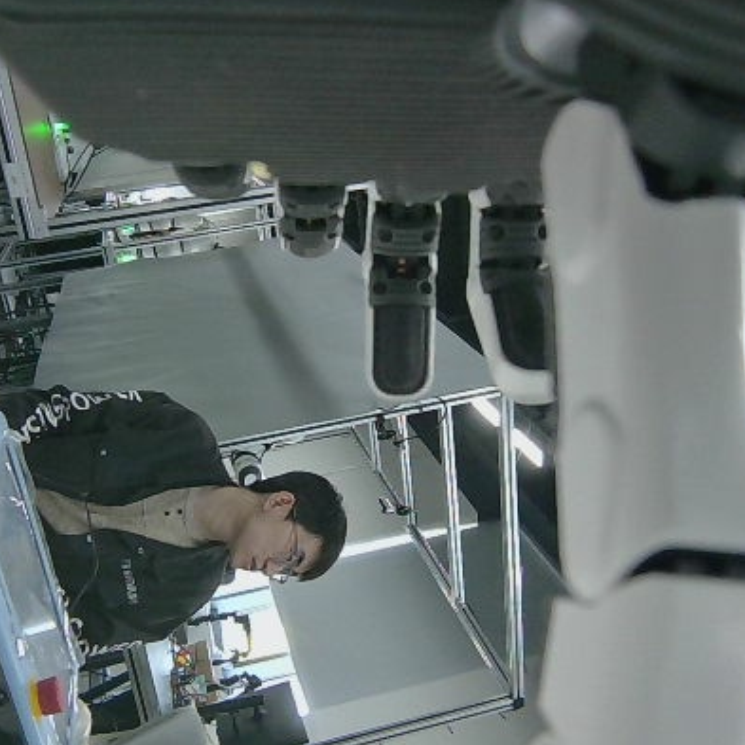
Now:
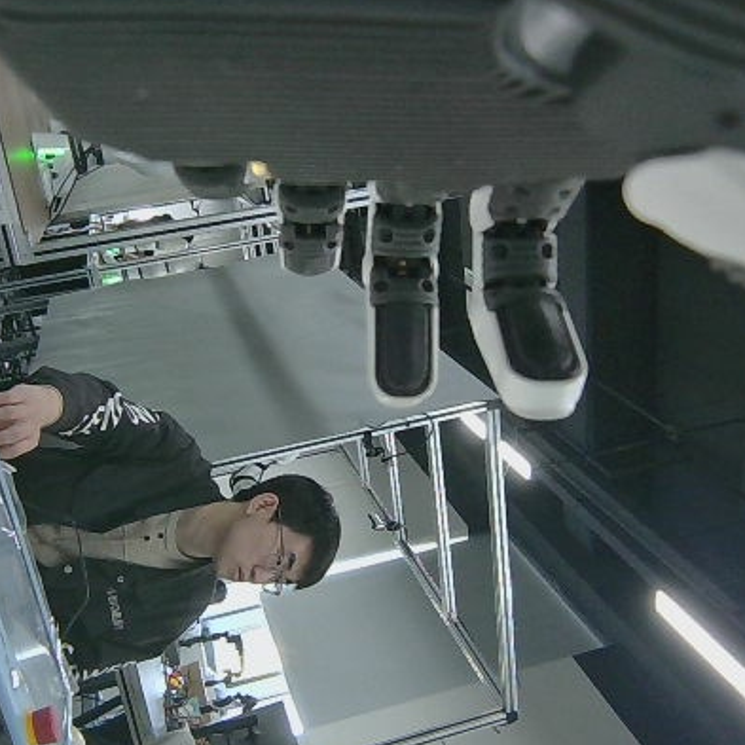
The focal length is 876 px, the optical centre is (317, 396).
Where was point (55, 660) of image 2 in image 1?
[62, 631]
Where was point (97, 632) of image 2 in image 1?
[111, 607]
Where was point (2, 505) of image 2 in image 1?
[11, 474]
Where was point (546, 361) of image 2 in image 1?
moved
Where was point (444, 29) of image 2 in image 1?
on the gripper
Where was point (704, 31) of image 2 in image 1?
on the gripper
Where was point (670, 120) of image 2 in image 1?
on the gripper
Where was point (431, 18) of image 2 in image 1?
on the gripper
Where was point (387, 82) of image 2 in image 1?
on the gripper
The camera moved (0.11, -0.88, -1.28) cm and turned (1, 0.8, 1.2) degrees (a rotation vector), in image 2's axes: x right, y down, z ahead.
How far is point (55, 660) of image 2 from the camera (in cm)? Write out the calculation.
In image 1: (62, 631)
Lens distortion: small
Without the rotation = (62, 631) rotated by (-1, -0.8, -1.2) degrees = (53, 654)
Shift in y = 654 - 660 = -6 px, too small to triangulate
Depth ≈ 87.5 cm
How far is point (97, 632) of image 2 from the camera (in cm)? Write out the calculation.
In image 1: (111, 607)
Lens distortion: small
Without the rotation = (111, 607) rotated by (-1, -0.8, -1.2) degrees = (102, 628)
Shift in x = 102 - 97 = 5 px, too small to triangulate
Depth ≈ 172.8 cm
